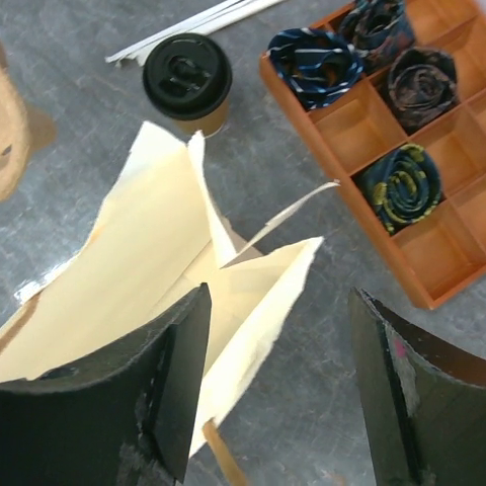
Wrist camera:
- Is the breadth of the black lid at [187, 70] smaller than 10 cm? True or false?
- true
